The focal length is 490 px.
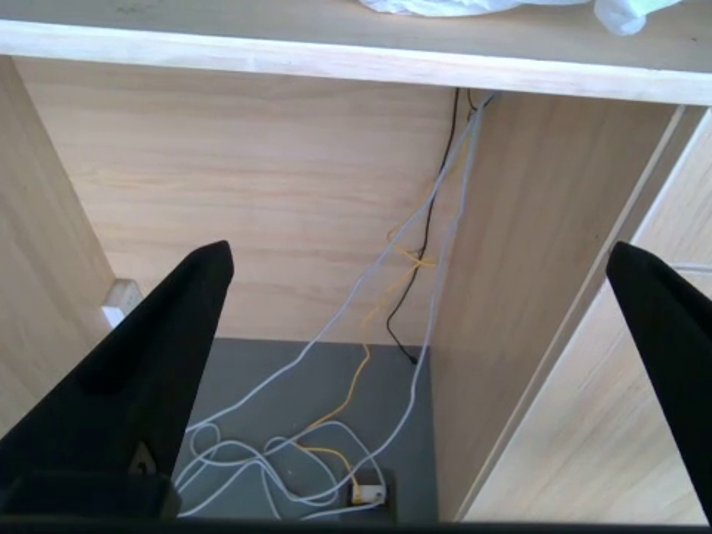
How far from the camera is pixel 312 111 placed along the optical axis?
88.2 centimetres

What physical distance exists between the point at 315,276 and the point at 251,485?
491mm

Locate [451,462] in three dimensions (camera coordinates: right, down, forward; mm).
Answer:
(192, 386, 966)

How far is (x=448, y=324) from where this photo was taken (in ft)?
3.49

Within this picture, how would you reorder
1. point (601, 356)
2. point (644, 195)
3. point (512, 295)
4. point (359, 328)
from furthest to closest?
point (359, 328) → point (512, 295) → point (601, 356) → point (644, 195)

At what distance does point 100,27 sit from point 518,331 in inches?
19.76

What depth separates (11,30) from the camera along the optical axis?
0.25 metres

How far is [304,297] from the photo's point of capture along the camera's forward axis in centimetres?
122.9

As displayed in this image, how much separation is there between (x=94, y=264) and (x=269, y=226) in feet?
1.30

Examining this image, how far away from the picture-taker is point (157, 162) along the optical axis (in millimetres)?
983

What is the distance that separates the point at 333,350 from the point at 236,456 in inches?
13.57

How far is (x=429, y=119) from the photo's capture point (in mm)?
869

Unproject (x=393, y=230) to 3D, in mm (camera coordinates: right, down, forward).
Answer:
(85, -76, 1059)

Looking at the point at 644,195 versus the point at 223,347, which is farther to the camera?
the point at 223,347

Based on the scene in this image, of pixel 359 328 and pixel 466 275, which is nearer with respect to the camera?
pixel 466 275

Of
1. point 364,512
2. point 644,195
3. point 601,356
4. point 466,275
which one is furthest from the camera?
point 364,512

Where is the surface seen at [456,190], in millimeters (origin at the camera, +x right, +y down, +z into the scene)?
(197, -146, 956)

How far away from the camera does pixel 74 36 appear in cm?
25.3

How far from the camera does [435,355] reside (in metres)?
1.21

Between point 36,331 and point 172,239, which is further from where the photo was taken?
point 172,239

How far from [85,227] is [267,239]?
37.5 centimetres

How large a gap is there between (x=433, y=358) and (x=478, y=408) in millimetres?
465

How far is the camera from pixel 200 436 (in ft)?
3.93
